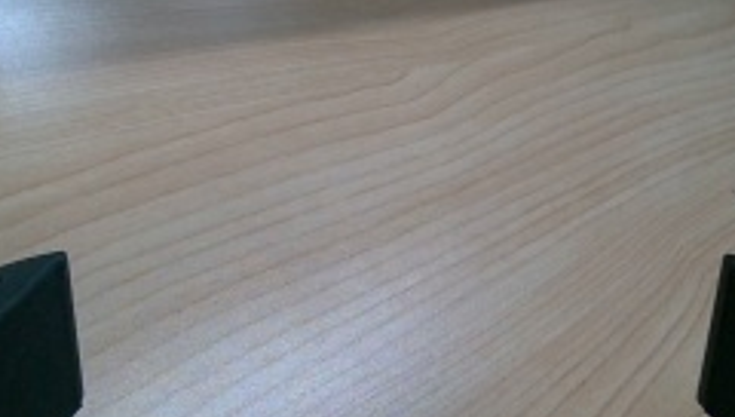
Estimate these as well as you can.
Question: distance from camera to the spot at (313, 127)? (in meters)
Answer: 0.201 meters.

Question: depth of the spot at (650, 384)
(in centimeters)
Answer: 17.5 centimeters.

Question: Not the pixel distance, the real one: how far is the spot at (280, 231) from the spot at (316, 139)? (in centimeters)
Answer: 4.0 centimeters.

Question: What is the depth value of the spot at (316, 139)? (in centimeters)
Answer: 19.7 centimeters.

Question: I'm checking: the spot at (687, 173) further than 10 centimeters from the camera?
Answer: Yes.

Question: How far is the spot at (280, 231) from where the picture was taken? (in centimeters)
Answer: 16.8 centimeters.

